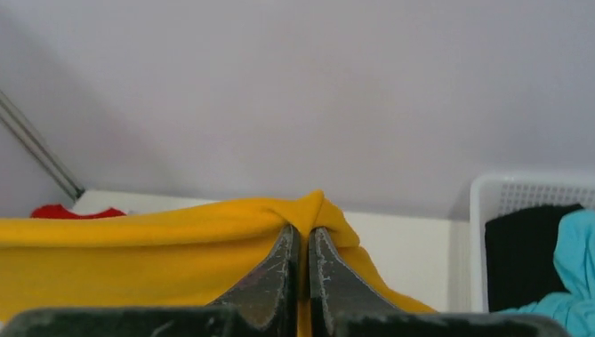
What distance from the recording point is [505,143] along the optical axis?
0.567 metres

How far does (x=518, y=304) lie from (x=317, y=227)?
0.500 meters

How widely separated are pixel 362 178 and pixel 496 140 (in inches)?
9.19

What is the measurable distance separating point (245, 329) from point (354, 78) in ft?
1.812

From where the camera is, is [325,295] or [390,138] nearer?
[325,295]

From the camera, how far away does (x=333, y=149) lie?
2.201 ft

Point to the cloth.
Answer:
[117, 248]

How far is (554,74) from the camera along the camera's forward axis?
476 mm

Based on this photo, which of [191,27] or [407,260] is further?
[407,260]

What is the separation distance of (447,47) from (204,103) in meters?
0.404

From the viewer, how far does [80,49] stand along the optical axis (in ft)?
2.192

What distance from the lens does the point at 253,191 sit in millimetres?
810

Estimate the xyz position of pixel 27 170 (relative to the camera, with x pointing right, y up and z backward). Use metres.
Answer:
(-0.609, -0.005, -0.892)

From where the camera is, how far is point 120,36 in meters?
0.625

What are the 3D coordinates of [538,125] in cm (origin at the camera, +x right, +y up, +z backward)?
(34.6, 6.1, -53.2)

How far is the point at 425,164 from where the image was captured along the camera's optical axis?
0.638m

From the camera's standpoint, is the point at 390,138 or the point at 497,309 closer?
the point at 497,309

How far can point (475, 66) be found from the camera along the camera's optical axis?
1.638ft
